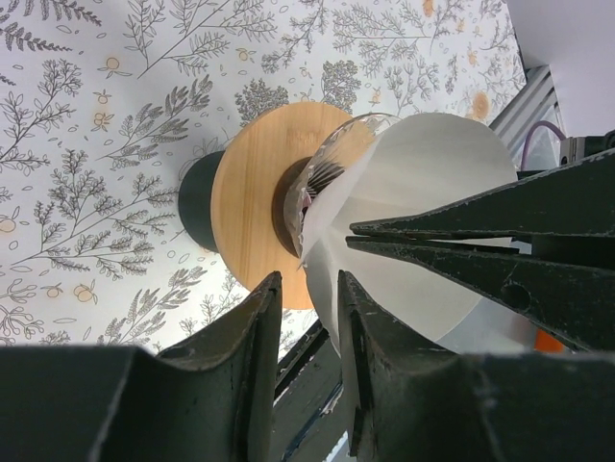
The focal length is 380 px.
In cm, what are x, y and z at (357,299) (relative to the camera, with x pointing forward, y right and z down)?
(11.1, 1.3, 2.0)

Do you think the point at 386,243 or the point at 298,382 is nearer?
the point at 386,243

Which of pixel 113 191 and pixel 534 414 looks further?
pixel 113 191

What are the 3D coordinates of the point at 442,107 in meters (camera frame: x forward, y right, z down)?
(0.494, 0.170, -0.164)

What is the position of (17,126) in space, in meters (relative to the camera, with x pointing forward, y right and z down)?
(0.247, -0.196, -0.070)

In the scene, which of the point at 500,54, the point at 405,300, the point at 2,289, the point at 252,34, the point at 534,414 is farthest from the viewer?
the point at 500,54

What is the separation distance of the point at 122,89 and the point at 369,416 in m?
0.298

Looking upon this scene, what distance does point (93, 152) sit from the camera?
0.898 feet

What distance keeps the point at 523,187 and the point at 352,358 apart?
6.9 centimetres

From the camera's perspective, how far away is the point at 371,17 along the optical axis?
408 mm

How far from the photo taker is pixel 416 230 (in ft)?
0.455

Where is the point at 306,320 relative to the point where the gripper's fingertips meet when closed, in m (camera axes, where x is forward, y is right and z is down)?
(0.256, -0.006, 0.076)

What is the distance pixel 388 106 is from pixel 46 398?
451 millimetres

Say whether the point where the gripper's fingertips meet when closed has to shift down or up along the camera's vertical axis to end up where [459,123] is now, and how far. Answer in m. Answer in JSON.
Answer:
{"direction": "up", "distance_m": 0.061}

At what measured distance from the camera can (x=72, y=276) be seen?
0.903 feet

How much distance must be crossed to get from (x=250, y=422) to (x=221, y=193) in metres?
0.131

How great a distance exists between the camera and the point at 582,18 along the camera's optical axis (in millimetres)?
565

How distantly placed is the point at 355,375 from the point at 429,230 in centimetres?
6.7

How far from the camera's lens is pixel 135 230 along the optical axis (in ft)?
0.973

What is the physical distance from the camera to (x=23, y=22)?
243 mm

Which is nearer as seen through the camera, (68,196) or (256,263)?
(256,263)

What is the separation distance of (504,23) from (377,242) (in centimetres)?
57.1

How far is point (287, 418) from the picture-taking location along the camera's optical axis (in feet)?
1.325

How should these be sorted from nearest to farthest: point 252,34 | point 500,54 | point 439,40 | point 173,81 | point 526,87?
1. point 173,81
2. point 252,34
3. point 439,40
4. point 500,54
5. point 526,87

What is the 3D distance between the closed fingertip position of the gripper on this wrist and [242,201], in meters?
0.067

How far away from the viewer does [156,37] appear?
0.289 meters

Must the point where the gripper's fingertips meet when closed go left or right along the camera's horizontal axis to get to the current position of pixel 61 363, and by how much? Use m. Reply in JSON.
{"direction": "left", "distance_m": 0.020}
